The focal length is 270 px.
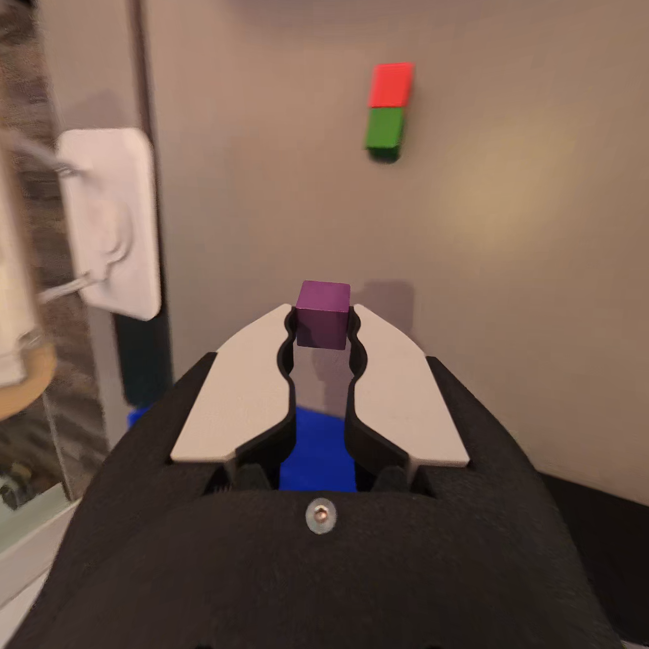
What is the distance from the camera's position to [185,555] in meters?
0.044

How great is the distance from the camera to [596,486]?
225 millimetres

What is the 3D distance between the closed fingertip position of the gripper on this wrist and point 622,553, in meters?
0.308

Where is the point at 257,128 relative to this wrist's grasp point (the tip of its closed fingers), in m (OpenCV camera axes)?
(-0.063, -0.179, 0.115)

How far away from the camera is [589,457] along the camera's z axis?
8.71 inches

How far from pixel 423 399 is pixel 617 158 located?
0.744 feet

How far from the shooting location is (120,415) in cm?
46.9

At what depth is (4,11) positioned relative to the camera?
4.282ft

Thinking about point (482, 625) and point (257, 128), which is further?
point (257, 128)

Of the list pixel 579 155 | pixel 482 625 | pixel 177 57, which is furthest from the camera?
pixel 177 57

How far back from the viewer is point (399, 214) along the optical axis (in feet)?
0.759

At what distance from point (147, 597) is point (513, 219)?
0.858 ft

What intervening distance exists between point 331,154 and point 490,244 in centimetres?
15.3

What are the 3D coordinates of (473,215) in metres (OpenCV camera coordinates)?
(0.116, -0.084, 0.212)

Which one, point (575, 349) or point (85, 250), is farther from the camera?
point (85, 250)

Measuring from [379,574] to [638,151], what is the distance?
0.891 ft

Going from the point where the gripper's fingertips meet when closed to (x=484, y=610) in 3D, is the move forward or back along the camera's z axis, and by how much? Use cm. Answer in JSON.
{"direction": "back", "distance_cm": 10.5}

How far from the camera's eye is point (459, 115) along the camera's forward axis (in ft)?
0.657

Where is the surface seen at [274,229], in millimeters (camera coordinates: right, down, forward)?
(-51, -97, 278)

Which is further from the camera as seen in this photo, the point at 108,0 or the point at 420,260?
the point at 108,0

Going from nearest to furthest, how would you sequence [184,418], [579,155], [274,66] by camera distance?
[184,418] < [579,155] < [274,66]

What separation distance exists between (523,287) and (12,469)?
14.269 ft

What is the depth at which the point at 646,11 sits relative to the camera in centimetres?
15.7

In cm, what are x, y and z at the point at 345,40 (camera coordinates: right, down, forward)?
(1.7, -22.5, 21.6)

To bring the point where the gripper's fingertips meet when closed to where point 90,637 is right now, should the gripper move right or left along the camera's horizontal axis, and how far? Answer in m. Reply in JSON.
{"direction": "left", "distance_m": 0.031}

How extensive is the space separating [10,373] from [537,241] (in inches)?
17.61

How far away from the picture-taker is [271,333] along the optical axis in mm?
105
